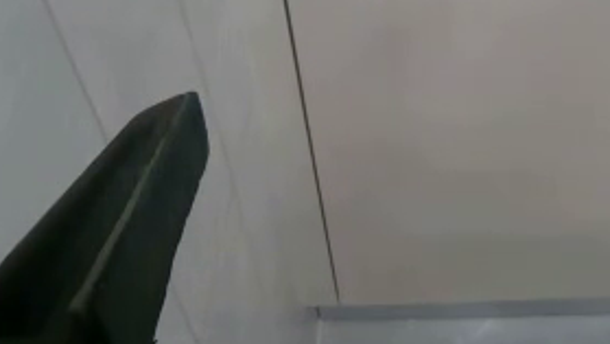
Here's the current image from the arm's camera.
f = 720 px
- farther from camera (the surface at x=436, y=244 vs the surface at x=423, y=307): the surface at x=423, y=307
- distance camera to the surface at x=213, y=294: 451 mm
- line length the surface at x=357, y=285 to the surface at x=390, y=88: 267 mm
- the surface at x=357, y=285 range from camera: 729 mm
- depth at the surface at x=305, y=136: 583 mm
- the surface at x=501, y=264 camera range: 673 mm
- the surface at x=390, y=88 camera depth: 530 mm
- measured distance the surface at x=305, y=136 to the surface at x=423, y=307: 319 mm
